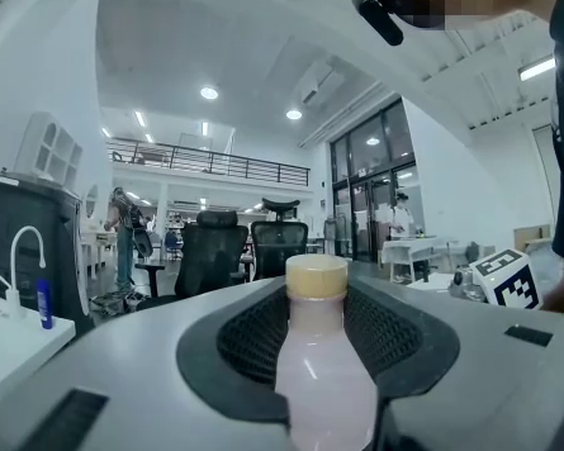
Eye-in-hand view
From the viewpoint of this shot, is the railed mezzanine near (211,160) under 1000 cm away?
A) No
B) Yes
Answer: B
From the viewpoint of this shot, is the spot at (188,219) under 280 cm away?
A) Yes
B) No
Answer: B
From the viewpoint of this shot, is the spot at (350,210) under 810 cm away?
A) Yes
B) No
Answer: A
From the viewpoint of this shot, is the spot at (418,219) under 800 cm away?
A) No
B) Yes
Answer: B
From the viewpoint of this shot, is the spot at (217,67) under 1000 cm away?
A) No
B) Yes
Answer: B
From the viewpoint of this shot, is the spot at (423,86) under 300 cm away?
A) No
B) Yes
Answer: B
